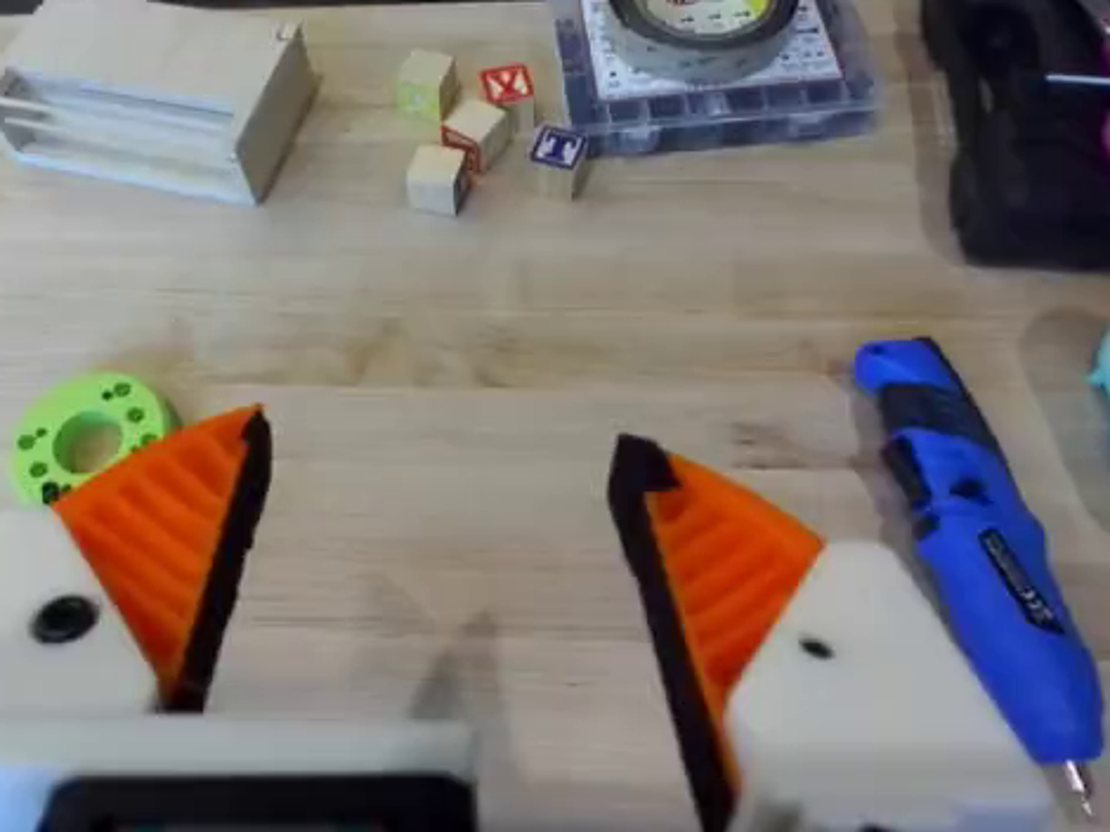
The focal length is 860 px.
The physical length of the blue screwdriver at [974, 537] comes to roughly 20 centimeters.
